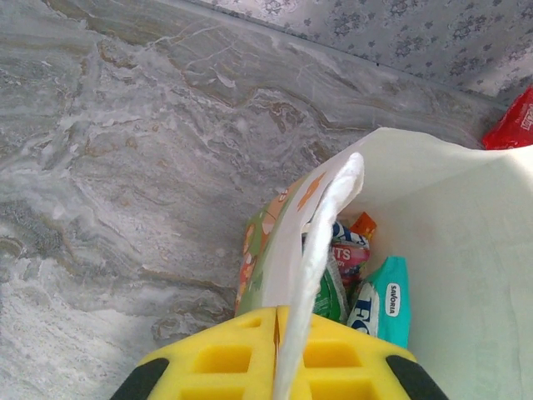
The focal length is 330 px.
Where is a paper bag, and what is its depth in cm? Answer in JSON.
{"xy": [450, 206], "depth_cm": 25.7}
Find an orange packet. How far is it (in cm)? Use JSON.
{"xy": [365, 227], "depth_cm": 35.7}
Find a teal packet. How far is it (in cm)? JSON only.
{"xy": [380, 314], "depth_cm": 24.0}
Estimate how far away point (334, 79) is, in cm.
51.3
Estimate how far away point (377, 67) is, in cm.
55.7
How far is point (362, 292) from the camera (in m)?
0.260
